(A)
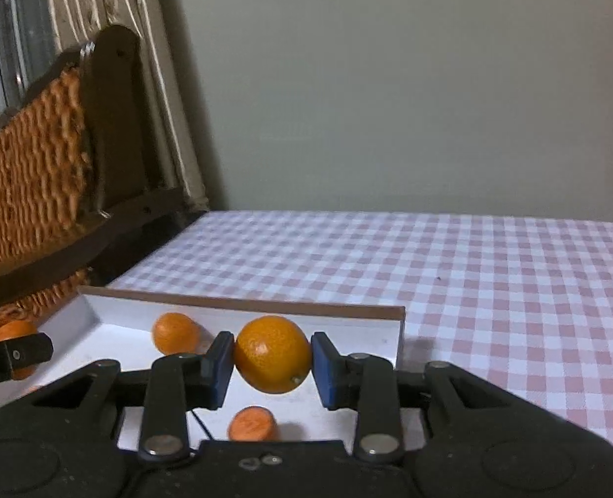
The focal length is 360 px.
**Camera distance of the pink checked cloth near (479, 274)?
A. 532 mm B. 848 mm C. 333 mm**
C

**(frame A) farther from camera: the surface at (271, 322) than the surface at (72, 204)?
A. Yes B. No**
B

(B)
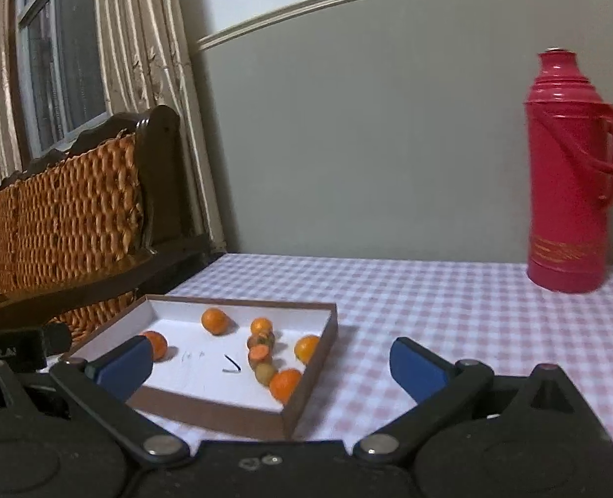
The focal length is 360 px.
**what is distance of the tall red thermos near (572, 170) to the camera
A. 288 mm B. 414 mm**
B

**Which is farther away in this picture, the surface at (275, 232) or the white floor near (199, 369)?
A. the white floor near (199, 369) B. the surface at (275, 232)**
B

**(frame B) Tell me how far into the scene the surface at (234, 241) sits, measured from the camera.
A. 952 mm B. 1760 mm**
A

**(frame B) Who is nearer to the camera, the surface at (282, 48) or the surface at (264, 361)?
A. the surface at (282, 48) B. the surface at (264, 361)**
B

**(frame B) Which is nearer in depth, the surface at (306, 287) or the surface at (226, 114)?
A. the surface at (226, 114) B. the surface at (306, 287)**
B

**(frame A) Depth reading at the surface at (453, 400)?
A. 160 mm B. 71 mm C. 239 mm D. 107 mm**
B

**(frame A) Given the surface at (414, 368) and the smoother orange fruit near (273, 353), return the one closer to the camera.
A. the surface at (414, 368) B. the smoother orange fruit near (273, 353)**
B

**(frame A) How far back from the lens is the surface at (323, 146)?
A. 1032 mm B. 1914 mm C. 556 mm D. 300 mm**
C

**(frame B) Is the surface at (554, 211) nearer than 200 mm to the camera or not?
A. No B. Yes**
A

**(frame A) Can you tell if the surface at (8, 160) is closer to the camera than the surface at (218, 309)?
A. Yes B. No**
B

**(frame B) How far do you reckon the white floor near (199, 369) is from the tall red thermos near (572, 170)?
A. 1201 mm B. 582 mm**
B

